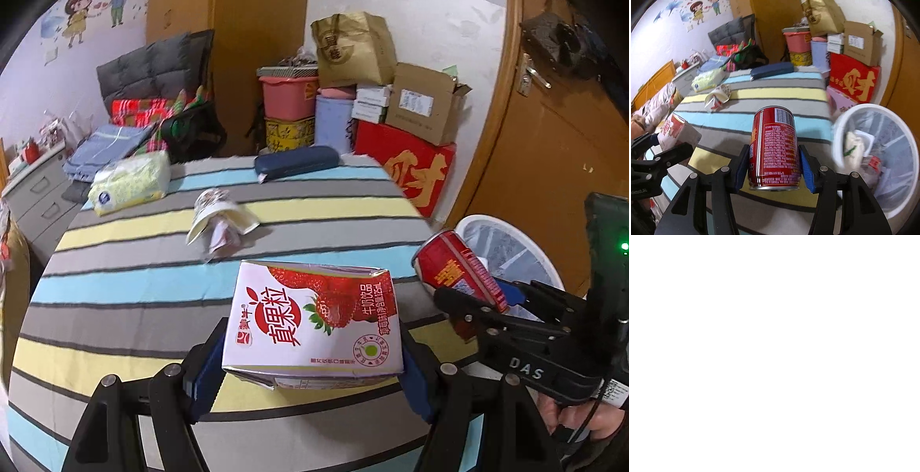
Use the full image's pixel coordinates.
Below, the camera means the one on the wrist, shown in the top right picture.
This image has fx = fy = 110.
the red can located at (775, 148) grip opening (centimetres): 4.2
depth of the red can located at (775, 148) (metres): 0.084
